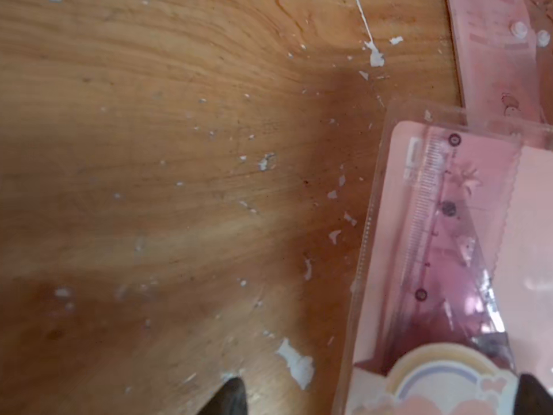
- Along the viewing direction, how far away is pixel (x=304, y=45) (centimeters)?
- approximately 17.3 centimeters
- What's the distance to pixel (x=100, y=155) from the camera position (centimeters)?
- approximately 13.8 centimeters
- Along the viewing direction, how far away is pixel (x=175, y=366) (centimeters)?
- approximately 14.0 centimeters
